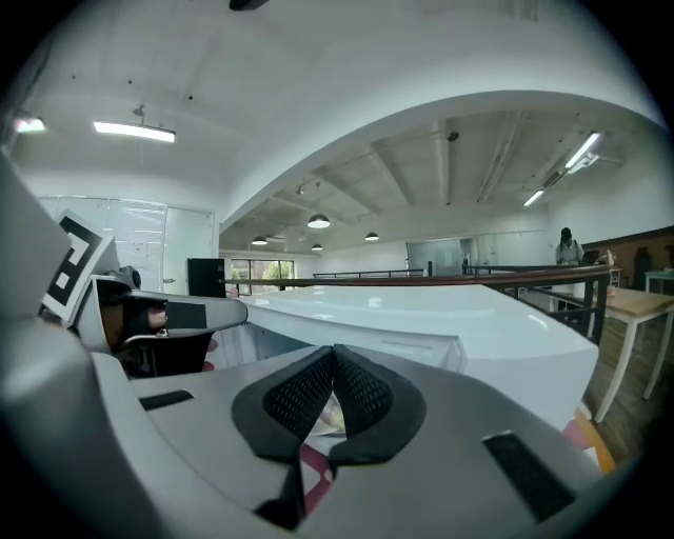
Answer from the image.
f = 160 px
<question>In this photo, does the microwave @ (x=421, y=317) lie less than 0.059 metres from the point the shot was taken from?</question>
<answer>No.</answer>
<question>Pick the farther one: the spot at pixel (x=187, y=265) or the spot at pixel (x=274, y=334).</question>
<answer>spot at pixel (x=187, y=265)</answer>
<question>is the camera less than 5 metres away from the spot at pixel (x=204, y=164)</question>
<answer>Yes.</answer>
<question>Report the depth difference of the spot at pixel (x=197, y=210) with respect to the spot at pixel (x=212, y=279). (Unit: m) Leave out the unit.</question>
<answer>1.11</answer>
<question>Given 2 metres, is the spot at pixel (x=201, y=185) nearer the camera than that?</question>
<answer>No.</answer>
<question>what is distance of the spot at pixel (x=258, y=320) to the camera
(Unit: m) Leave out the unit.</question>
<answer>0.23</answer>
